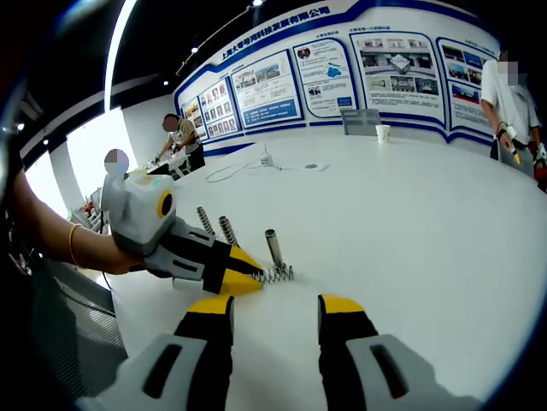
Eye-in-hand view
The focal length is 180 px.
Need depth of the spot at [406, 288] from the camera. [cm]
It's roughly 14.2cm from the lens.
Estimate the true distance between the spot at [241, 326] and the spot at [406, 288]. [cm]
It comes to 17.8cm.
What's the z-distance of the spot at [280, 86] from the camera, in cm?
About 207.3cm from the camera.
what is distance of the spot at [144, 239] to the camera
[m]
Maybe 0.128m.
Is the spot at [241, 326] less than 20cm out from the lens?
yes
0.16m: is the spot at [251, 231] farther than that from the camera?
yes
